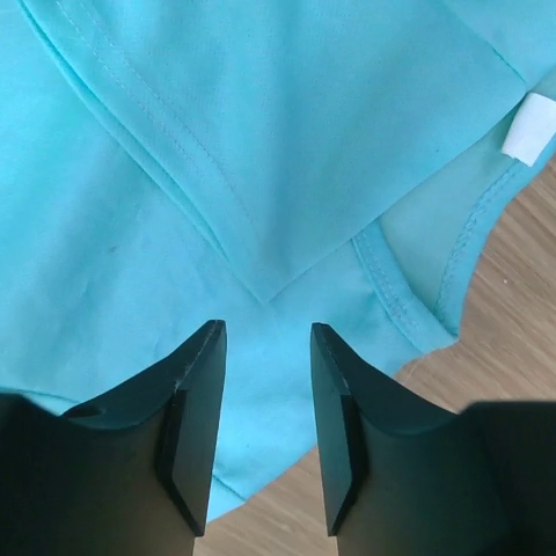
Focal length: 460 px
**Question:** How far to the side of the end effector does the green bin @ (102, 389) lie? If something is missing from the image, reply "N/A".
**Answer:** N/A

